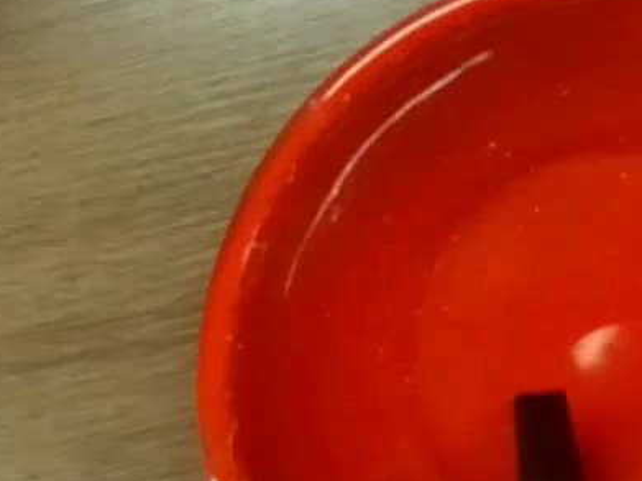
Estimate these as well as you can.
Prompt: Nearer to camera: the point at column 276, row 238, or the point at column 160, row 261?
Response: the point at column 276, row 238

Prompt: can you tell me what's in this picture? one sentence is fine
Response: a close-up of part of a glossy red dish on a wood-look surface, with a dark object poking in at the bottom edge.

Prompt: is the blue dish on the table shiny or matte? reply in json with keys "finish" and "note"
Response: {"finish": "shiny", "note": "the dish is red, not blue"}

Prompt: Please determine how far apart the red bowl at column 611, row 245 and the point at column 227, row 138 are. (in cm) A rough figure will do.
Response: about 9 cm

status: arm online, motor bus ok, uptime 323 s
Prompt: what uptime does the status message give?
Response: 323 s

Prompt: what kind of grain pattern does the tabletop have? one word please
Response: wood

